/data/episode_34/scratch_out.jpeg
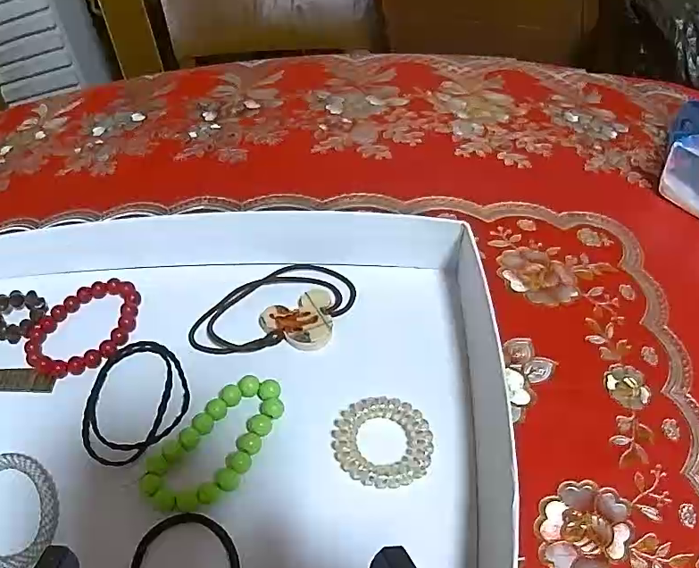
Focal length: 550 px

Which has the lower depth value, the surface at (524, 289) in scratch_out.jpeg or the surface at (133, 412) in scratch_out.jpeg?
The surface at (133, 412) in scratch_out.jpeg
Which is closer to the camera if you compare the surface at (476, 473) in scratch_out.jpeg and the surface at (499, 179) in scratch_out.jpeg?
The surface at (476, 473) in scratch_out.jpeg
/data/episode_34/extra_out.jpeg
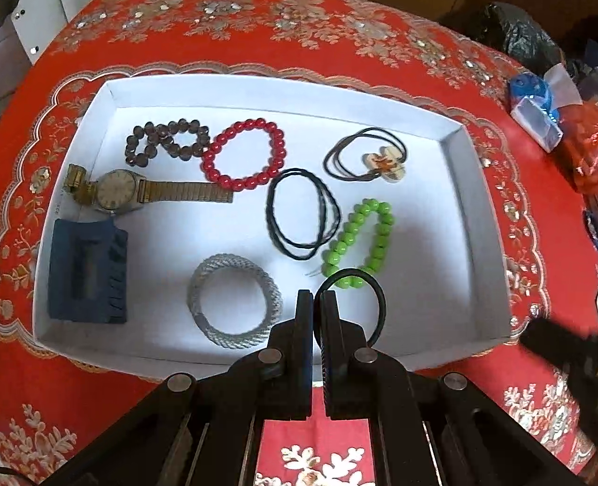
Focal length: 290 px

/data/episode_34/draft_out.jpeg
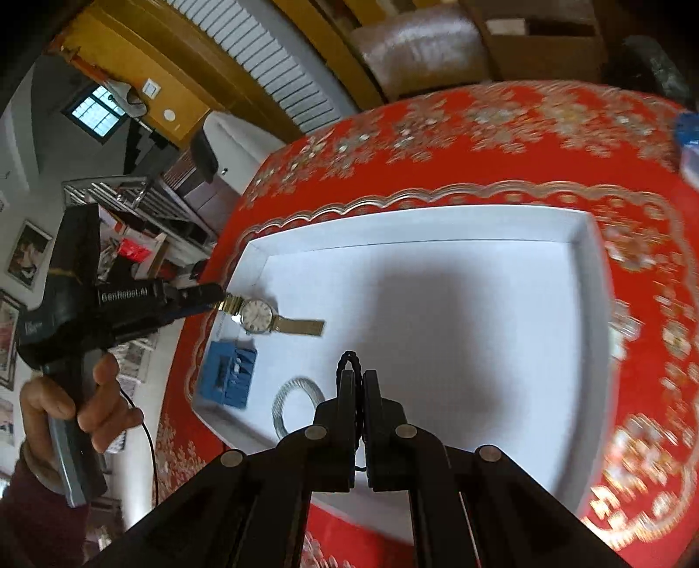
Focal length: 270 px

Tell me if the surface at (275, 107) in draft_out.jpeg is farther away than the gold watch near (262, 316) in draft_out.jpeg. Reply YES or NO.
YES
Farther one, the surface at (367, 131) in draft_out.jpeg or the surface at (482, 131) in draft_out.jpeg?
The surface at (367, 131) in draft_out.jpeg
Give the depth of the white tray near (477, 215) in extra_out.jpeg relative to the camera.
Around 22.5 centimeters
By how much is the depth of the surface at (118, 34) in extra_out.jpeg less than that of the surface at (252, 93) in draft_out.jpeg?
47.6 centimeters
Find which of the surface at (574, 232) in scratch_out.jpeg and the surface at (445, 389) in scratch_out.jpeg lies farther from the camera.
The surface at (574, 232) in scratch_out.jpeg
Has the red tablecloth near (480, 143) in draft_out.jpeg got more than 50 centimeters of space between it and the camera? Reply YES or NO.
NO
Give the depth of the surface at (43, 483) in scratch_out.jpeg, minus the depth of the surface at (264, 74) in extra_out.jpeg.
-4.1 centimeters
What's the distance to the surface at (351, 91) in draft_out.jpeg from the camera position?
Around 70.3 centimeters
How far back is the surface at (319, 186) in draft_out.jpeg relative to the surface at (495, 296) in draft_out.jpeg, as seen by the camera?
Around 16.8 centimeters
